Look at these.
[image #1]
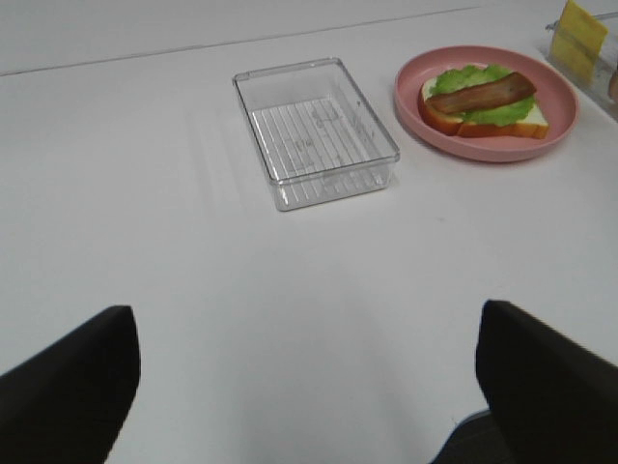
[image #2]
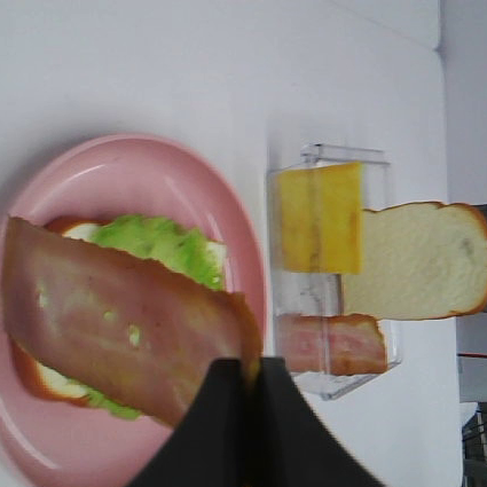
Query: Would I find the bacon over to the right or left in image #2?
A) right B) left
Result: A
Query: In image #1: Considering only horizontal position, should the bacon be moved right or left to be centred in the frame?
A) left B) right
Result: A
